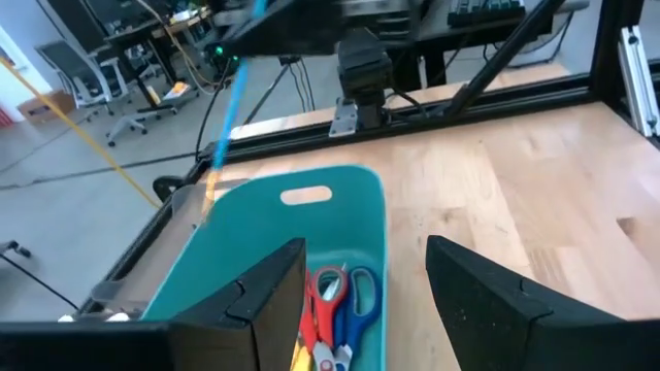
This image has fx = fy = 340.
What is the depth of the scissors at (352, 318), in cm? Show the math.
Physical size ~ 3.4 cm
Opposite edges: (336, 313), (370, 324)
Apparent size = sqrt((370 - 336)**2 + (324 - 313)**2) = 36 px
Depth = focal length * physical size / apparent size = 340 * 3.4 / 36 = 32.1 cm
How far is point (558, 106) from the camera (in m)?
0.525
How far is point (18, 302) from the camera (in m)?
1.955
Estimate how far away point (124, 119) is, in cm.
413.9
